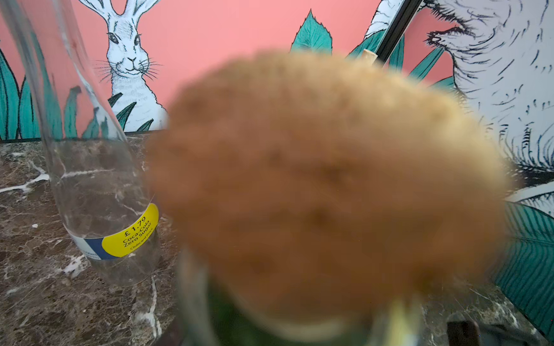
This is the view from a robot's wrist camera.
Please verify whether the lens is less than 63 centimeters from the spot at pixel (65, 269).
yep
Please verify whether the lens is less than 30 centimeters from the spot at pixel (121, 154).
yep
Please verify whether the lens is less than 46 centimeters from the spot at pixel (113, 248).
yep
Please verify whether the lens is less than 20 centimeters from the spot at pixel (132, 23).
nope
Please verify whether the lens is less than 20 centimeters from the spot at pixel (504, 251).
nope
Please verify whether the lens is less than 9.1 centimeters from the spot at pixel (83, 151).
nope
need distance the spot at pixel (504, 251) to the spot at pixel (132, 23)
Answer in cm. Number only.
90
